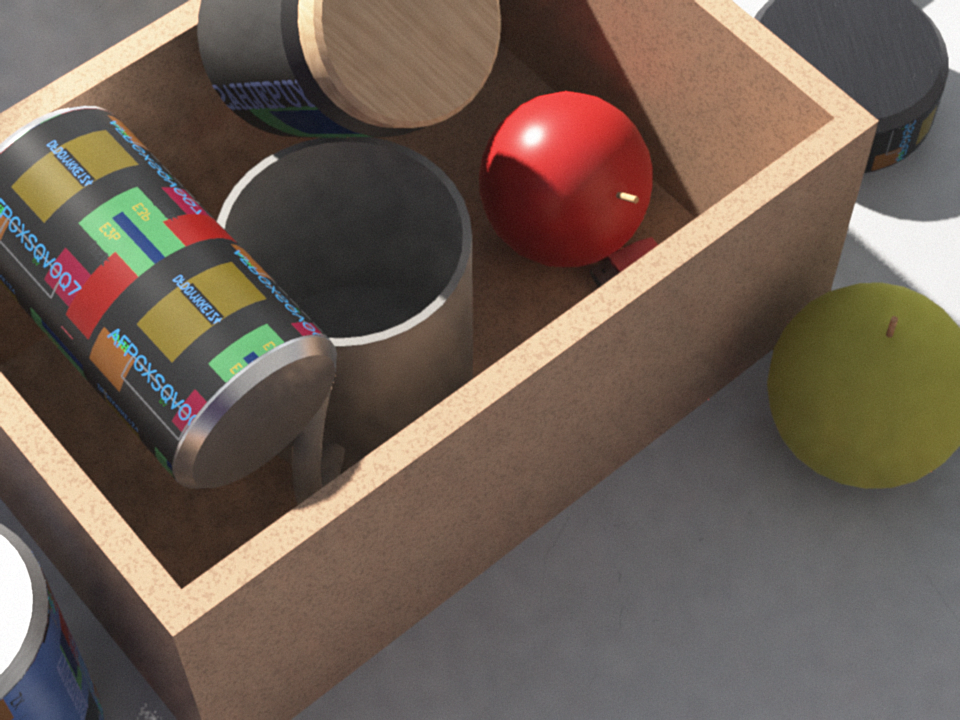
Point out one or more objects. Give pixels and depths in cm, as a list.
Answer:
- mug (361, 277): 75.9 cm

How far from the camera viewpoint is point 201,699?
1.999 feet

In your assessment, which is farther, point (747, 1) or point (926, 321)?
point (747, 1)

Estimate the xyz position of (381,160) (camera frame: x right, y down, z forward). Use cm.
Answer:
(-3.6, -7.2, 69.1)

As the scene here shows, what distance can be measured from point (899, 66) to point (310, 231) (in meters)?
0.256

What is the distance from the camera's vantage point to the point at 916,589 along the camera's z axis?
702 millimetres

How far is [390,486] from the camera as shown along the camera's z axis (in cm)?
59.5

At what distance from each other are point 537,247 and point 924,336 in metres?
0.152

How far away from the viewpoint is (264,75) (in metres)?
0.641

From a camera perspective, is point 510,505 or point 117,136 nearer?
point 117,136

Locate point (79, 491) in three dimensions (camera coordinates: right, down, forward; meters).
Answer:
(-0.124, 0.041, 0.588)

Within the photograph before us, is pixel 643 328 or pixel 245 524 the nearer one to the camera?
pixel 643 328

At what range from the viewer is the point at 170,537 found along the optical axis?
710 millimetres

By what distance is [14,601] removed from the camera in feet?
1.902

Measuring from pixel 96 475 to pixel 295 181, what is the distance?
0.449ft

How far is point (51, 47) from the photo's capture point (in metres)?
0.838

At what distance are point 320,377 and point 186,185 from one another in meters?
0.170

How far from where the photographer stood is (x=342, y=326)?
75.4cm
